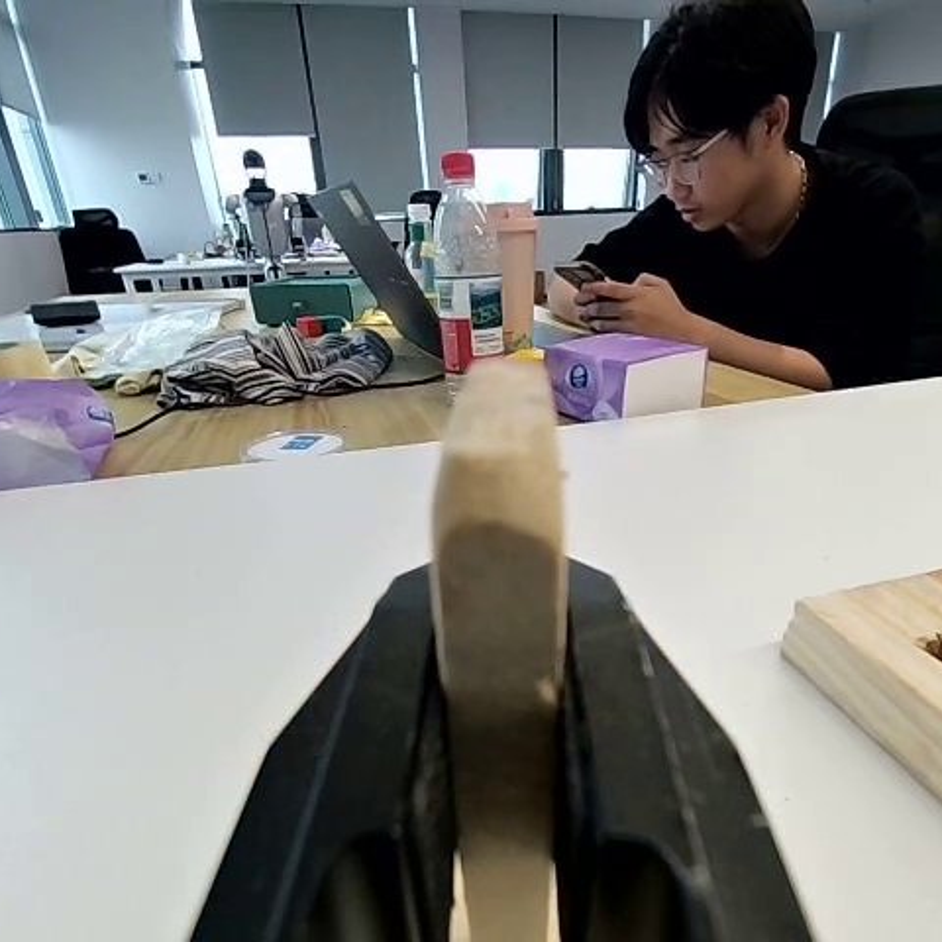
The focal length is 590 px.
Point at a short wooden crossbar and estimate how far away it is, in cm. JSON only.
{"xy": [499, 515], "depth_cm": 5.6}
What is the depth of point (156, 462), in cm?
41.2
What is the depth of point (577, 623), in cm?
7.0
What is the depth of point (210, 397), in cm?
55.4
